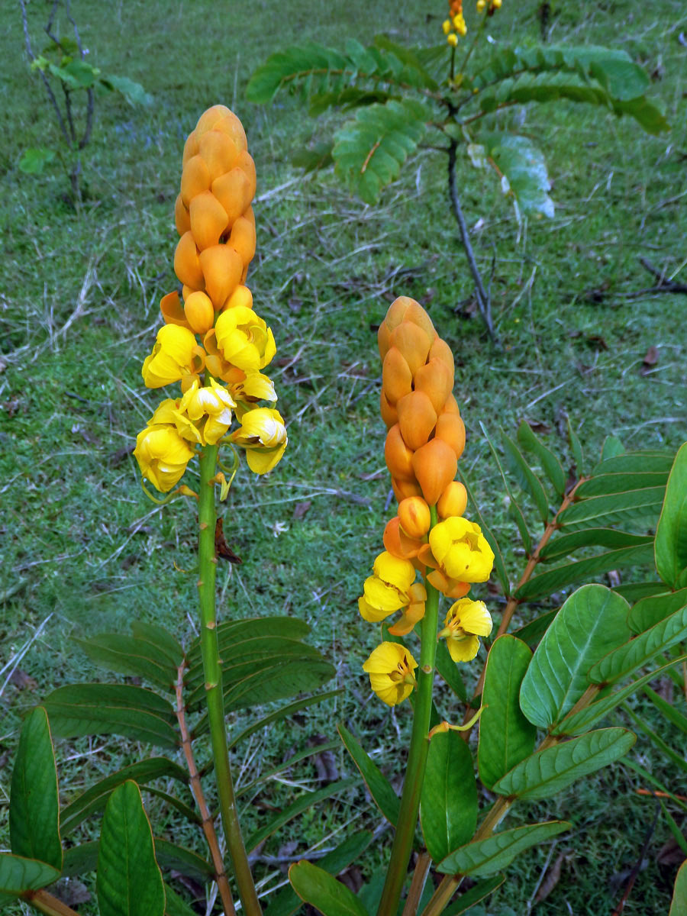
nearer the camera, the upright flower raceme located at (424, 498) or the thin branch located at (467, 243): The upright flower raceme
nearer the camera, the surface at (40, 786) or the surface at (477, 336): The surface at (40, 786)
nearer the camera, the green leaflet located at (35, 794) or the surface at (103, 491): The green leaflet located at (35, 794)
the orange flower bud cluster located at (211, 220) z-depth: 44 centimeters
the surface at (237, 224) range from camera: 45 centimeters
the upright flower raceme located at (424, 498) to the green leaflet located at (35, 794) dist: 22 centimeters
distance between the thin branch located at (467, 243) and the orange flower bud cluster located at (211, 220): 88 centimeters
